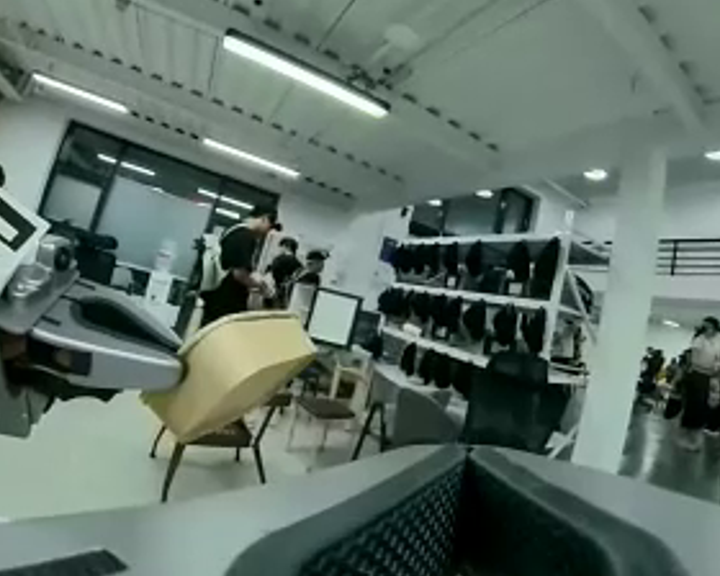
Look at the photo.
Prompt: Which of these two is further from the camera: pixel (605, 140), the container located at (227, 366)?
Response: pixel (605, 140)

